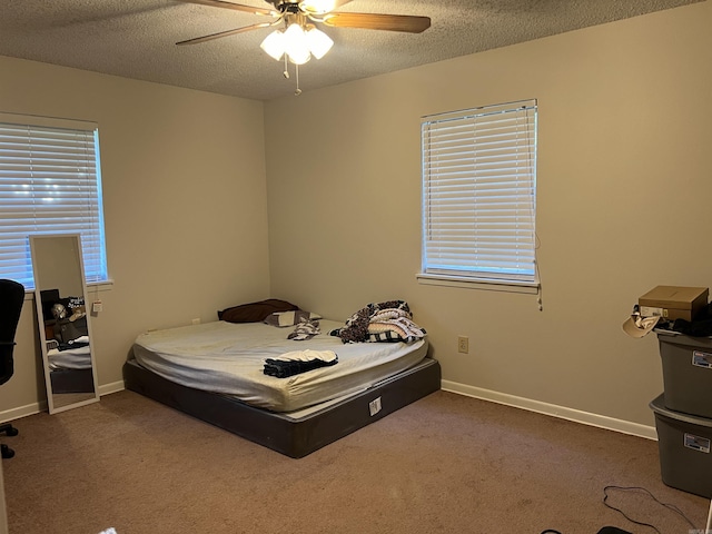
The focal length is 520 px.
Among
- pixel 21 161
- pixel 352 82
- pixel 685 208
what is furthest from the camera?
pixel 352 82

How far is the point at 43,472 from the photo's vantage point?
2746mm

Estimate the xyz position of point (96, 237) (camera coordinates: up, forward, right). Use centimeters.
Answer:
(22, 390, -195)

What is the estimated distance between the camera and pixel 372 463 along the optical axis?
277 cm

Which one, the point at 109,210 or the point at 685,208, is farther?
the point at 109,210

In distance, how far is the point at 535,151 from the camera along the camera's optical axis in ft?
10.9

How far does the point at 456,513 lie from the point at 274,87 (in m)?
3.48

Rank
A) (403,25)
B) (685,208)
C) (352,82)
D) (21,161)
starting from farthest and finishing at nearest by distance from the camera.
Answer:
1. (352,82)
2. (21,161)
3. (685,208)
4. (403,25)

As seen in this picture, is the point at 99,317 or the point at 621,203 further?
the point at 99,317

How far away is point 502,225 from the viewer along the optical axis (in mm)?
3523

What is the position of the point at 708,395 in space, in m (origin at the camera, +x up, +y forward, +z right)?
(-0.57, 2.30, 1.56)

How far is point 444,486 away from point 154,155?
10.8ft

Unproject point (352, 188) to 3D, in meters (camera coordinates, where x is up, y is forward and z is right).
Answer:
(0.65, 4.30, -0.03)

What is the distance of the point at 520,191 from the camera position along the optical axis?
3.41 m

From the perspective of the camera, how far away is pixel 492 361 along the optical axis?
3.64 m

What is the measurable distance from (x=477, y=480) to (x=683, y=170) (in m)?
1.97

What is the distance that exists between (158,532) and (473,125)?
3.02 metres

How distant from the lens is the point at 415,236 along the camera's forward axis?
3939 mm

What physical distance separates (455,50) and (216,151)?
7.35ft

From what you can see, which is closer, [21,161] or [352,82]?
[21,161]

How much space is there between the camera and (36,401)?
360 centimetres

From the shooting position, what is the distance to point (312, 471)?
8.82 feet

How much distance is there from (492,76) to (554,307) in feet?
5.17
